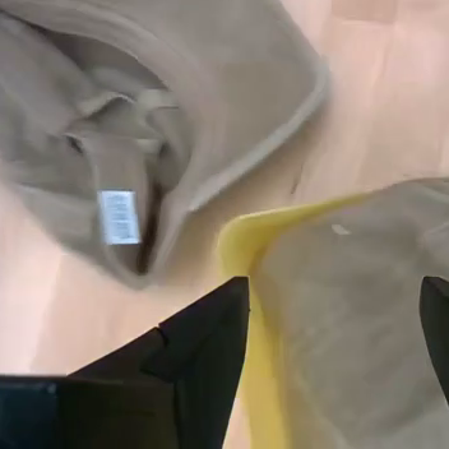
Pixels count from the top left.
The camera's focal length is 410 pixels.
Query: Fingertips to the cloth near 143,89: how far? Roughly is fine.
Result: It measures 22 centimetres.
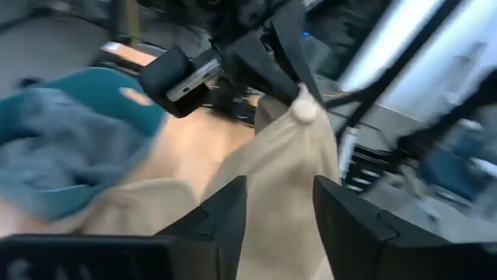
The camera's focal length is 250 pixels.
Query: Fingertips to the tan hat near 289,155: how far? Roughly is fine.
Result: It measures 5 centimetres.
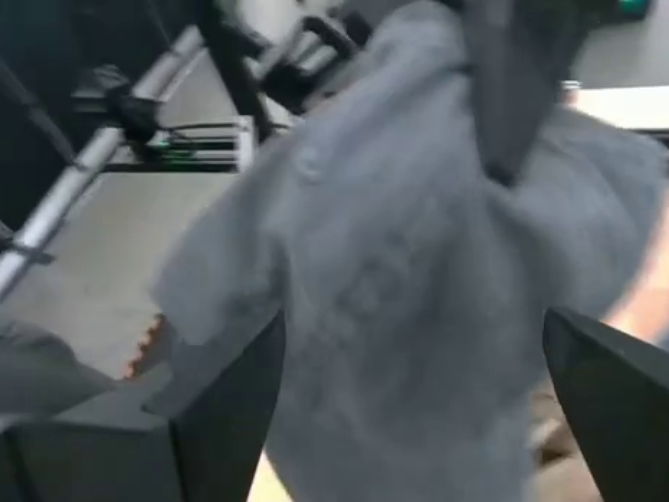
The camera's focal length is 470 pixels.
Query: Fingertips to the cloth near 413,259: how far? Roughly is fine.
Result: It measures 2 centimetres.
